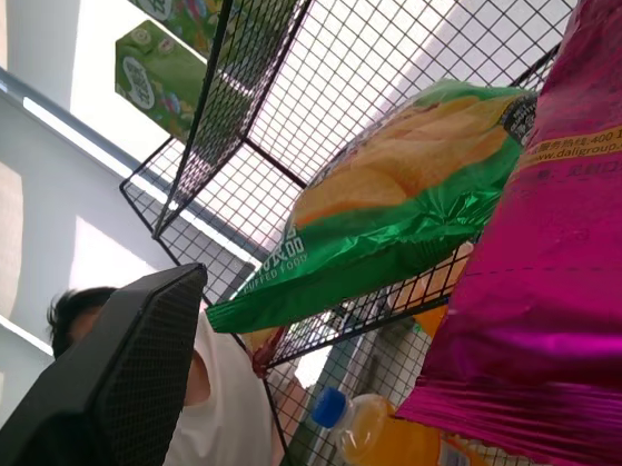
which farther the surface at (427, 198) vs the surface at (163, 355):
surface at (427, 198)
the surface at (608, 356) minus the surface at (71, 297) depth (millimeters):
-690
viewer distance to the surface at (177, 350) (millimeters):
84
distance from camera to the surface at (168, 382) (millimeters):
80
